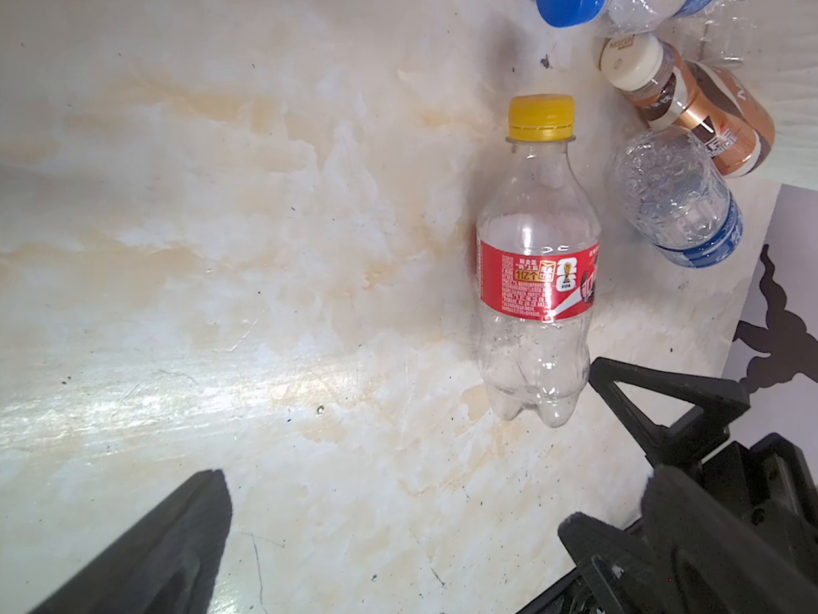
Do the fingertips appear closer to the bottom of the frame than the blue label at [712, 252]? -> Yes.
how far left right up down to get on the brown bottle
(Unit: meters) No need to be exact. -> 0.16 meters to the right and 0.04 meters up, then it's aligned.
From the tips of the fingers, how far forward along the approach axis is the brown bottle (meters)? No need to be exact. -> Estimated 0.22 meters.
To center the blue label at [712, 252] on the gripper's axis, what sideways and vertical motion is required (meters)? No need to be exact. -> To line the gripper up with the blue label at [712, 252] in its own frame, it should move 0.21 meters to the right and 0.06 meters down.
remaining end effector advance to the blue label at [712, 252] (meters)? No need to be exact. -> Roughly 0.23 meters.
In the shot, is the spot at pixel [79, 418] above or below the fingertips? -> In the shot, the spot at pixel [79, 418] is above the fingertips.
